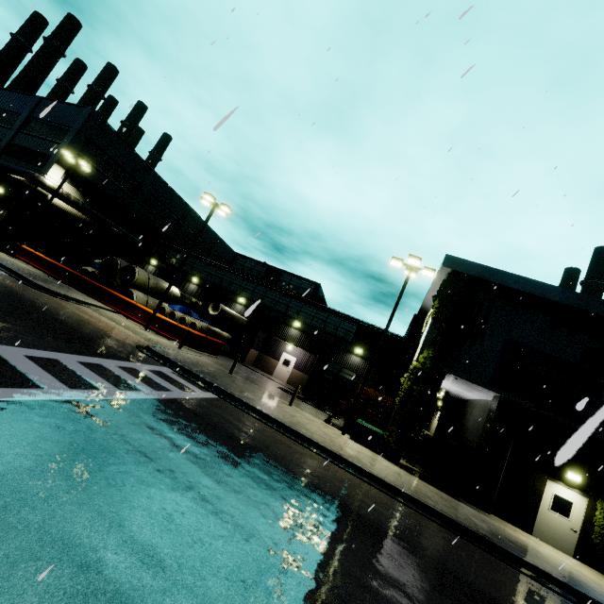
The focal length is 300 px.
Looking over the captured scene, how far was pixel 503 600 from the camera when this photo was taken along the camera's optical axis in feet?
21.3

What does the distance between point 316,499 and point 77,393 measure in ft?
19.5

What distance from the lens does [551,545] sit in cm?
1252

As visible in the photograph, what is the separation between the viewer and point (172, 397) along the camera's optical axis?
9.43m

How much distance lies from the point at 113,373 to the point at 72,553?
6.90 metres

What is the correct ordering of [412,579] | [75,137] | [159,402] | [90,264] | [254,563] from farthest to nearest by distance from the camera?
[90,264] > [75,137] > [159,402] > [412,579] > [254,563]

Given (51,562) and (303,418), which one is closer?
(51,562)

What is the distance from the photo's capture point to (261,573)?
4039mm

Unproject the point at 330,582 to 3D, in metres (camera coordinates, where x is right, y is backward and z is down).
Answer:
(0.43, -4.49, 4.17)

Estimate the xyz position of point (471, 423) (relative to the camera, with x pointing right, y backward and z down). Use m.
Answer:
(10.15, -18.09, 7.27)

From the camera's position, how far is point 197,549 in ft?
12.9

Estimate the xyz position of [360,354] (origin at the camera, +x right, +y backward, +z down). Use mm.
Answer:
(4868, -25328, 4393)

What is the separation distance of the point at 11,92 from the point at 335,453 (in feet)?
157

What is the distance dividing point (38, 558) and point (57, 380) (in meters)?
5.00

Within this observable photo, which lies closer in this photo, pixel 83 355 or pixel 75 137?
pixel 83 355

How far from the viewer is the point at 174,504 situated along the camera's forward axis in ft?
15.0

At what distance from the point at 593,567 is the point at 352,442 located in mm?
10240

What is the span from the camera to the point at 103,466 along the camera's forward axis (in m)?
4.67

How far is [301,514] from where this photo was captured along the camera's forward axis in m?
6.05

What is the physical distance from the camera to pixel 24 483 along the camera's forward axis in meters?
3.67

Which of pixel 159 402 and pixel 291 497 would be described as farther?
pixel 159 402

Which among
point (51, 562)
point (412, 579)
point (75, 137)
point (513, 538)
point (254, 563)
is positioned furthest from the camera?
point (75, 137)

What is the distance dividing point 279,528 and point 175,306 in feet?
73.9
